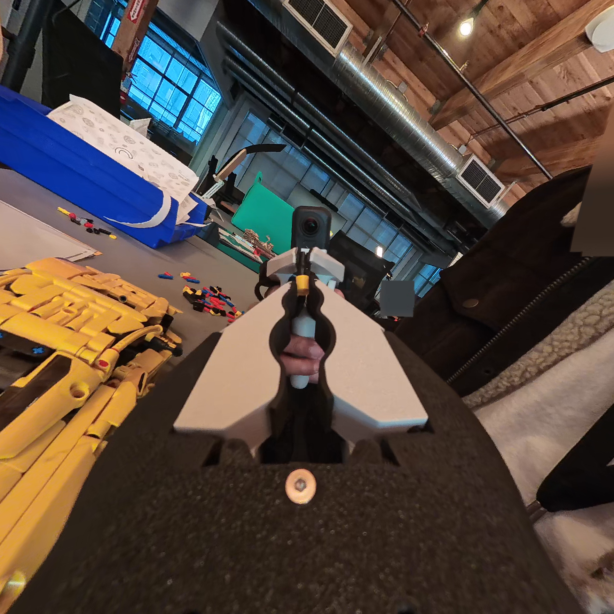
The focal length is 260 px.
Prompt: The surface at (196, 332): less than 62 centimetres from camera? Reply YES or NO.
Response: YES

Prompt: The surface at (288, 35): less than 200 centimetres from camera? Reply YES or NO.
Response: NO

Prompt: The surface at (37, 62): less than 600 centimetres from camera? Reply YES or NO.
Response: YES

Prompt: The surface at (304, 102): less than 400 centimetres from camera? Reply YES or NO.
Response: NO

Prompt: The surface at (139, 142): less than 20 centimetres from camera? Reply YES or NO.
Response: NO

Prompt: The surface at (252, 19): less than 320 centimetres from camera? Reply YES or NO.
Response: NO

